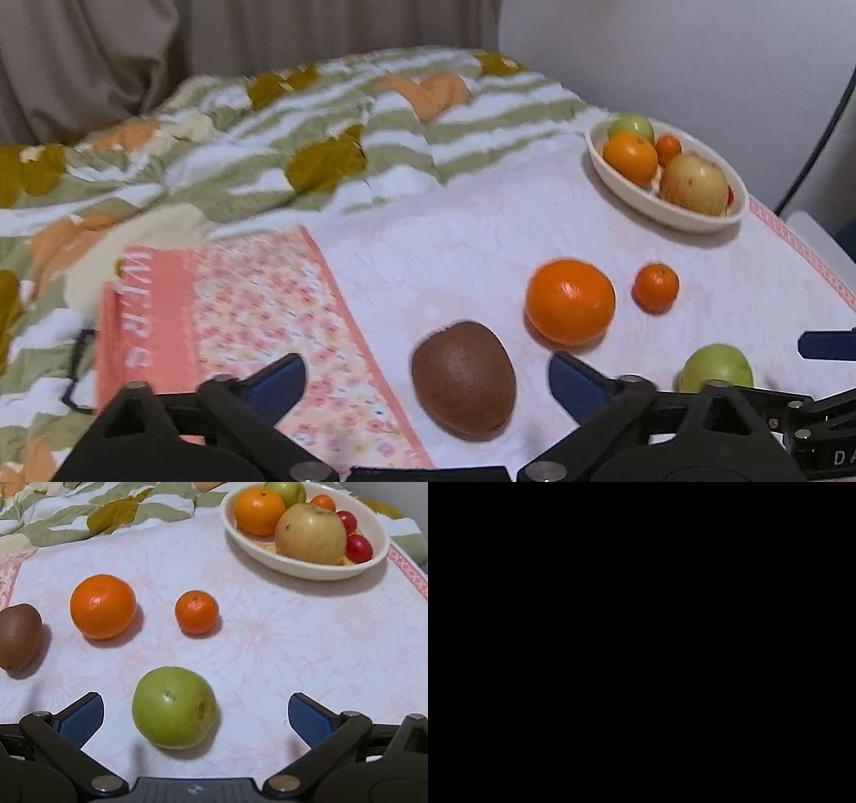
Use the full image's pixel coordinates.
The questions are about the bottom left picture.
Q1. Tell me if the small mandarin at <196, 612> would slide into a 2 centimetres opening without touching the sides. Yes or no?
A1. no

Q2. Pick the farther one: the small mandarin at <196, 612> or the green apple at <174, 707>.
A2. the small mandarin

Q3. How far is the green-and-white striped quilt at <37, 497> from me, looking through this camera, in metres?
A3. 0.807 metres

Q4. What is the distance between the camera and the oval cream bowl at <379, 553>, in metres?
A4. 0.273 metres

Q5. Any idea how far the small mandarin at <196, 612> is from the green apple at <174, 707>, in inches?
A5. 3.6 inches

